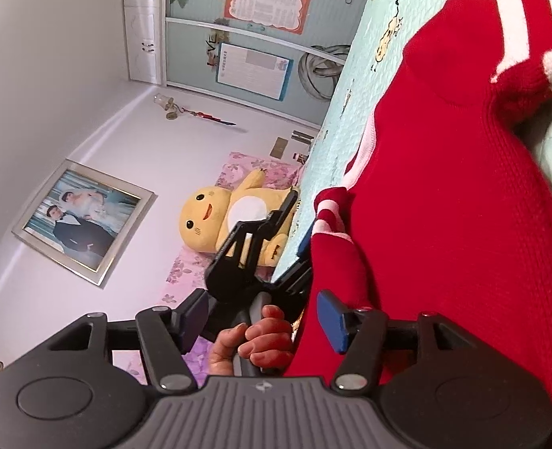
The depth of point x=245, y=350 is 250 mm.
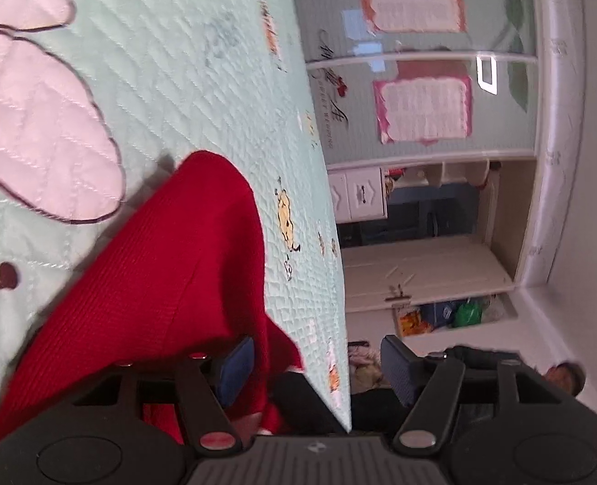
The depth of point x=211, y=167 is 166 mm.
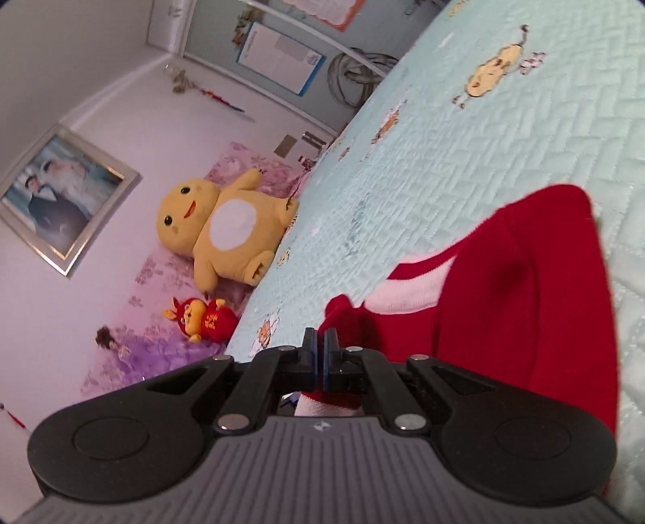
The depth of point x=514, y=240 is 97 mm.
